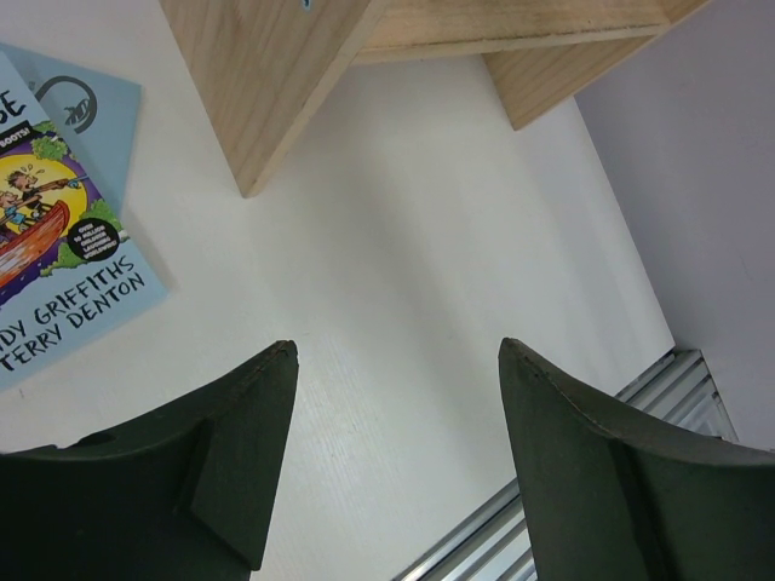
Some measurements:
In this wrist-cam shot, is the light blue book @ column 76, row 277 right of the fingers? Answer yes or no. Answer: no
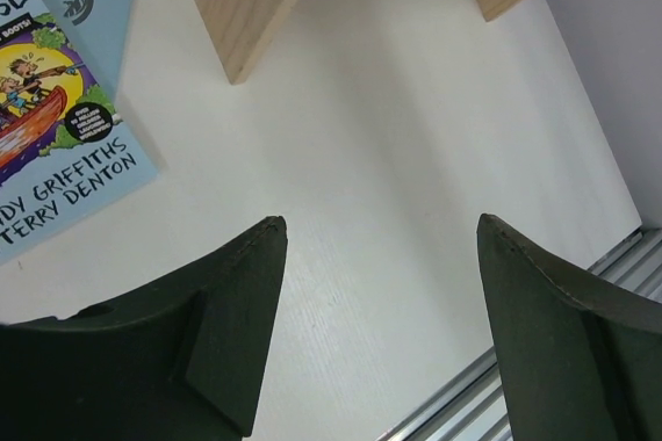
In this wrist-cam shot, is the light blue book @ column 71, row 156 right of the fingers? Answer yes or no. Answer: no
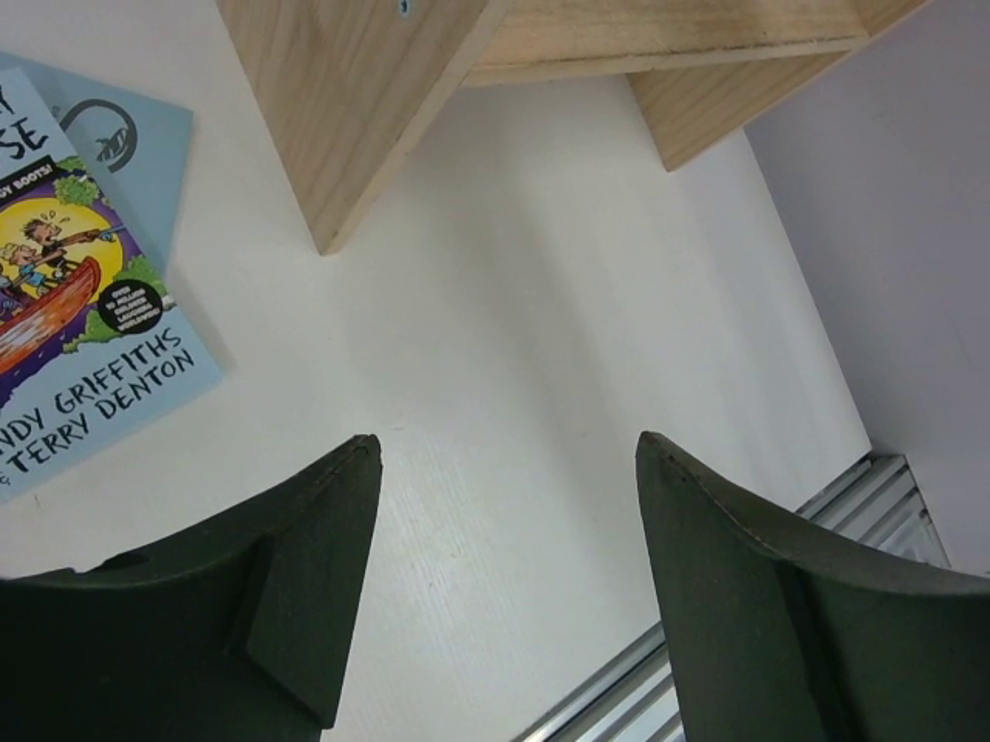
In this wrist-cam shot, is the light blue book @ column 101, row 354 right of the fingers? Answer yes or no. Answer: no
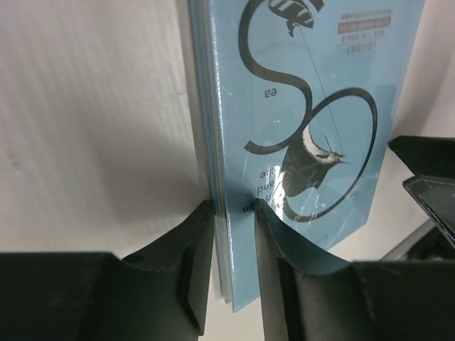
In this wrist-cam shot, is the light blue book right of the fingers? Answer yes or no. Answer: yes
